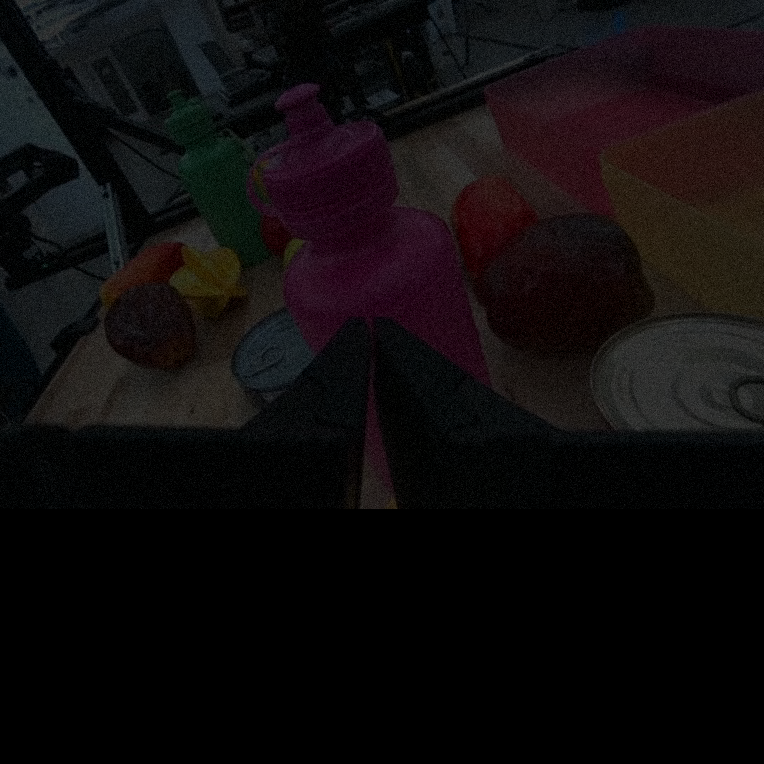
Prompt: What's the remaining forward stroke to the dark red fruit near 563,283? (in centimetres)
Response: 12 cm

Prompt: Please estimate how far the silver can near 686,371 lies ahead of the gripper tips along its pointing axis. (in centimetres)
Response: 7 cm

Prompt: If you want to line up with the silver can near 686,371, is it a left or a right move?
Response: Right

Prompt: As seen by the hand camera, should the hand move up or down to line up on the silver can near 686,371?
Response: Down

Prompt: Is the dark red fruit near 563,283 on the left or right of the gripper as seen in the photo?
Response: Right

